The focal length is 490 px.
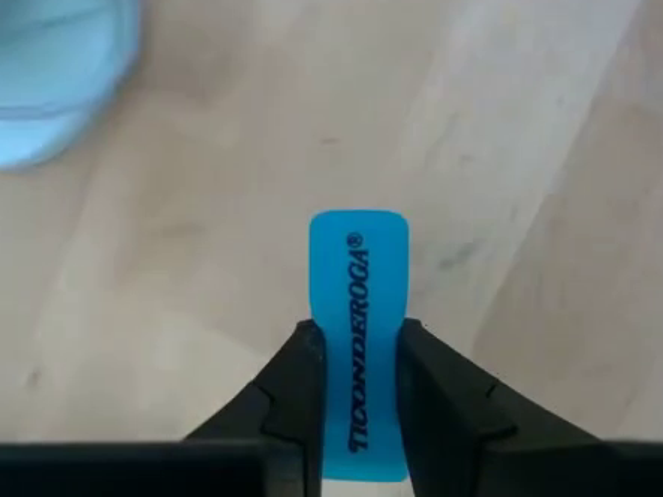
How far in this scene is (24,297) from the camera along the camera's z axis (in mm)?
157

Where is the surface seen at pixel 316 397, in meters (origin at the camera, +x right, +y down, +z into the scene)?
(-0.002, 0.022, 0.071)

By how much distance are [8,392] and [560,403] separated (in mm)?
174

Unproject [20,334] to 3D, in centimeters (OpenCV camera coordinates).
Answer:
(-10.5, 2.9, 15.7)

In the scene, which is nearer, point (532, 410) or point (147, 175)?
point (532, 410)

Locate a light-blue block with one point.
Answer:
(359, 303)

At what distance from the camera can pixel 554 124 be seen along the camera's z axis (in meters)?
0.137

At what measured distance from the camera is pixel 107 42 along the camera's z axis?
148 millimetres

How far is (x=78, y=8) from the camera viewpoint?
0.145 metres

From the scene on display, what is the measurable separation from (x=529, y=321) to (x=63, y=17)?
0.165 m

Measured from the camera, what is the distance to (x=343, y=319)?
89mm

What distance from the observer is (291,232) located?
0.479ft

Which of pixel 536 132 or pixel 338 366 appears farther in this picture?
pixel 536 132

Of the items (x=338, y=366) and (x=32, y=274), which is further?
(x=32, y=274)

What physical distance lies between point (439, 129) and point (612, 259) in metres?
0.059

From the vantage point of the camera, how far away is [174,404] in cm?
15.0

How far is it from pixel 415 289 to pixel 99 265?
0.101m

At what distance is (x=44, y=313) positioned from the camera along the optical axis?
0.513ft
